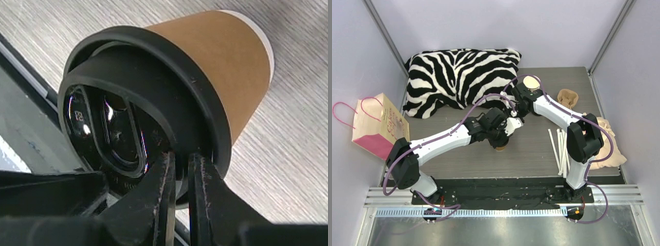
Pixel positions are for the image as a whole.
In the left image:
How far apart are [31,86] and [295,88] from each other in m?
0.287

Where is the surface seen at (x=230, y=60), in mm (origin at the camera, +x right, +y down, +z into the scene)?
(28, -27, 161)

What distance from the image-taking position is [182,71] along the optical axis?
5.51 inches

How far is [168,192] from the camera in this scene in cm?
11.6

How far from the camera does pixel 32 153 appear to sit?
1.467 feet

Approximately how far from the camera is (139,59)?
0.475ft

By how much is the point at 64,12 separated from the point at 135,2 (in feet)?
0.251

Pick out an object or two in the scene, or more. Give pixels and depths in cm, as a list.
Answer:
- cup (221, 64): 15.4 cm
- lid (135, 114): 15.0 cm

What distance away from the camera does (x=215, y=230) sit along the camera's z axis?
0.075m

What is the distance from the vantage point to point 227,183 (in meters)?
0.285

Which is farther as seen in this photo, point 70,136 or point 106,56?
point 70,136

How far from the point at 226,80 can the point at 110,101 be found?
48mm

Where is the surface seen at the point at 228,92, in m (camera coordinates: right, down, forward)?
(0.026, -0.012, 0.152)

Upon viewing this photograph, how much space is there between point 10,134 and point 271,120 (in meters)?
0.331

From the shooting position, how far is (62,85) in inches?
6.36

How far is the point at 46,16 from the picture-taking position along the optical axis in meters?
0.321

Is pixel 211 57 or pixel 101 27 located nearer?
pixel 211 57

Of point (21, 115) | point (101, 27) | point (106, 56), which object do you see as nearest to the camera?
point (106, 56)
